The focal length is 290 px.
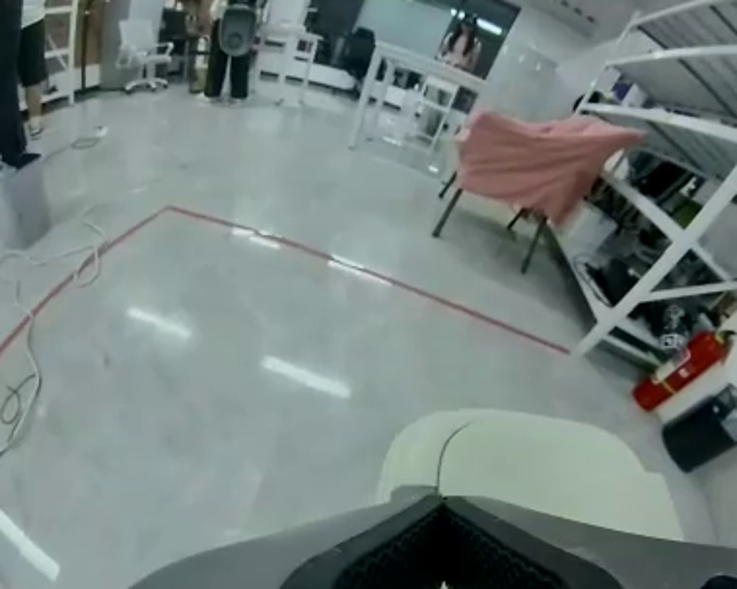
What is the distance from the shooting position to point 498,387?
2.394 feet

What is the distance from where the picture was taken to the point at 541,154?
103.3 centimetres

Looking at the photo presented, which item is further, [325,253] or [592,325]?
[592,325]

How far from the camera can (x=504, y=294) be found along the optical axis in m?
1.117

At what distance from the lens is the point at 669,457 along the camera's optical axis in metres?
0.617

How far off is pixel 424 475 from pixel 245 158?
5.767 ft

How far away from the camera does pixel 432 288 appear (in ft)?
3.334

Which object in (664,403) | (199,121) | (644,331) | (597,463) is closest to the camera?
(597,463)

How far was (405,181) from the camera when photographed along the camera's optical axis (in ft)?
6.076

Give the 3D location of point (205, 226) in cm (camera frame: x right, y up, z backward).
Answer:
(-55.9, 24.2, -99.8)

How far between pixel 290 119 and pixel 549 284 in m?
2.427

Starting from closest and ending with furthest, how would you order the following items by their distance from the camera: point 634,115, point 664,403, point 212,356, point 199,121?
1. point 212,356
2. point 664,403
3. point 634,115
4. point 199,121

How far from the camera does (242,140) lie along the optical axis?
1.768 m

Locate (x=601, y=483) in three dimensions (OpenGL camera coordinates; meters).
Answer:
(0.195, -0.157, -0.165)

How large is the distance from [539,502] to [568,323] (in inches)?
47.60

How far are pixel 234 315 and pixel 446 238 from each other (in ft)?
3.243

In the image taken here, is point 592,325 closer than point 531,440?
No

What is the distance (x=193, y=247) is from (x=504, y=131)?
1.172 meters

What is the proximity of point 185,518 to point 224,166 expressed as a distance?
1485mm

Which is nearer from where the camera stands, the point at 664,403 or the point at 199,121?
the point at 664,403

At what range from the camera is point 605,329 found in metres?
0.873

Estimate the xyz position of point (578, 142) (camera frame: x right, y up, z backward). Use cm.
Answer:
(78.9, 65.3, -95.5)

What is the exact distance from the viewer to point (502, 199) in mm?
1210
